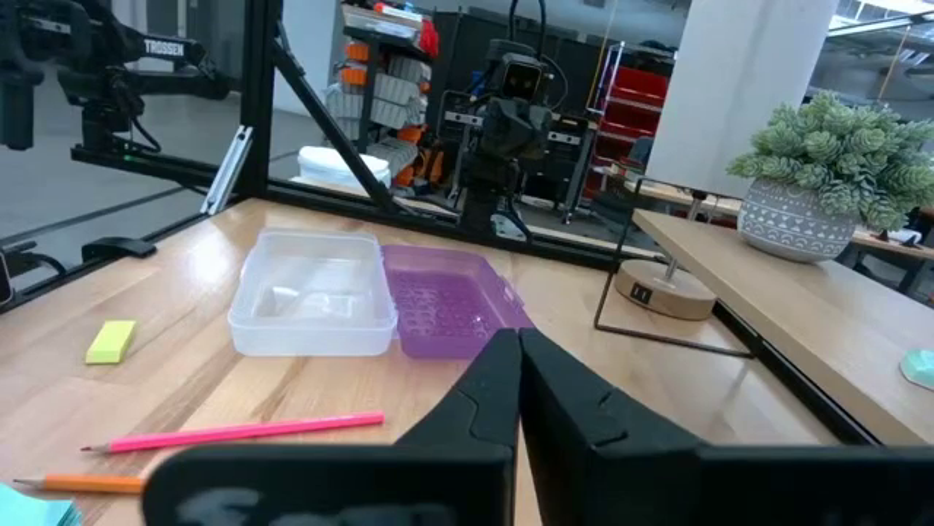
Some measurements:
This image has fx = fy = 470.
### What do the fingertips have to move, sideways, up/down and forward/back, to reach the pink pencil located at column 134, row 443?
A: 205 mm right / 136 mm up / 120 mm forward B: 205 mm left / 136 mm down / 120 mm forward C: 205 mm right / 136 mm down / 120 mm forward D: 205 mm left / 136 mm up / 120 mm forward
B: 205 mm left / 136 mm down / 120 mm forward

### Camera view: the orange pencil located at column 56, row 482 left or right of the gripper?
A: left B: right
A: left

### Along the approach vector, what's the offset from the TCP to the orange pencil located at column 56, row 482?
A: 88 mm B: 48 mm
A: 88 mm

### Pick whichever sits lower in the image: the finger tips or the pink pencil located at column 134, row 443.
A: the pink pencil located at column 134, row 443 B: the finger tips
A: the pink pencil located at column 134, row 443

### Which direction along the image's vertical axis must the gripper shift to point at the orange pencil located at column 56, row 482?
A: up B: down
B: down

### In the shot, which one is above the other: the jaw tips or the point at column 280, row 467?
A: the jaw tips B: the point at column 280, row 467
A: the jaw tips

